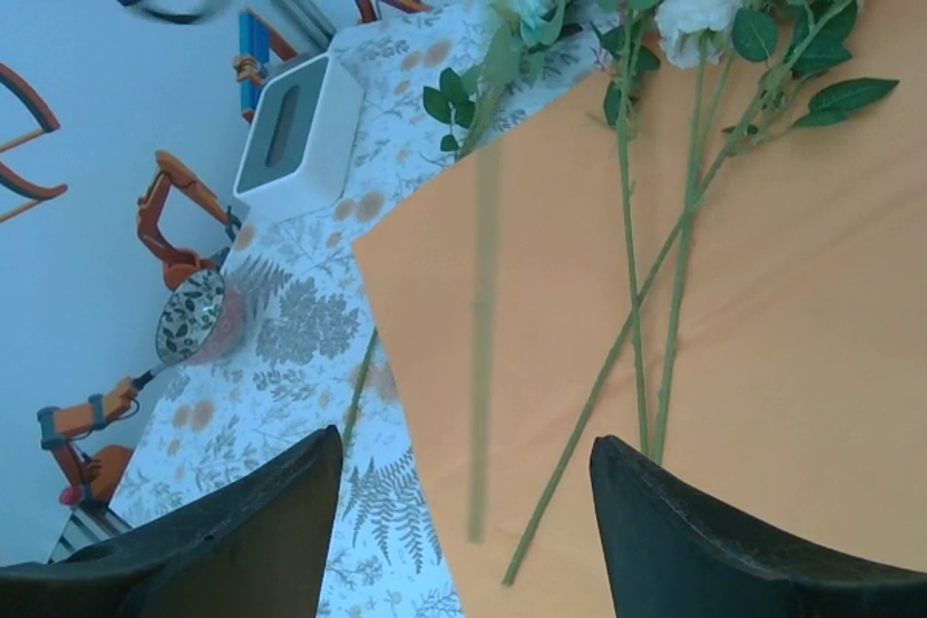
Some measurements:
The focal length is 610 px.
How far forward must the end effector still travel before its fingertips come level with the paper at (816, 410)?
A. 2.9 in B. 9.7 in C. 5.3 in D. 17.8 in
C.
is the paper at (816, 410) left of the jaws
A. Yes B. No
B.
